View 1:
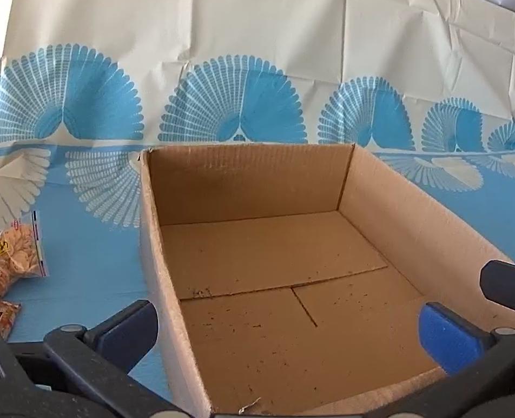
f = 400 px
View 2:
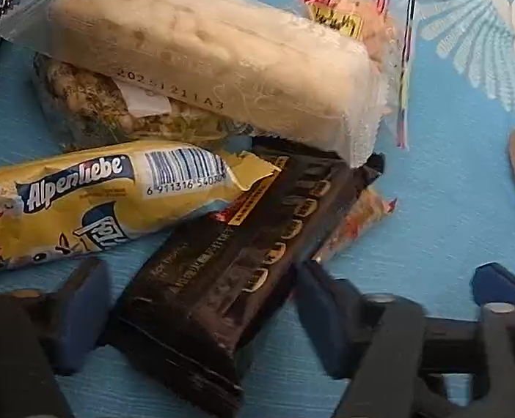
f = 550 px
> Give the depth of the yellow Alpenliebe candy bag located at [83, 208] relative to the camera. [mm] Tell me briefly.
161 mm, roughly.
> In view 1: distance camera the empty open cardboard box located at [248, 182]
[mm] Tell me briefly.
Close to 495 mm.
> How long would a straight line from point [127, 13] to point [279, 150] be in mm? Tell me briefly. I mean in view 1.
My estimate is 364 mm.
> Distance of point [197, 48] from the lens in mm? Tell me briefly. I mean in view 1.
Somewhere near 632 mm.
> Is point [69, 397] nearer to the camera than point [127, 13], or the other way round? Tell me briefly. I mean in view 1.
It looks like point [69, 397] is nearer.
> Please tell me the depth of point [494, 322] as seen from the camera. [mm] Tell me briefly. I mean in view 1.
315 mm or so.
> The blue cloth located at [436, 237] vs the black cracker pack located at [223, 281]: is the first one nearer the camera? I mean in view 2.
no
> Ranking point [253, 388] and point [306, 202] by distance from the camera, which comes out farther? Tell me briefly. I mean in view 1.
It would be point [306, 202].
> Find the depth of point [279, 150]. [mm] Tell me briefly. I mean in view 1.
About 486 mm.
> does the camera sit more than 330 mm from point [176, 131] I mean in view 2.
no
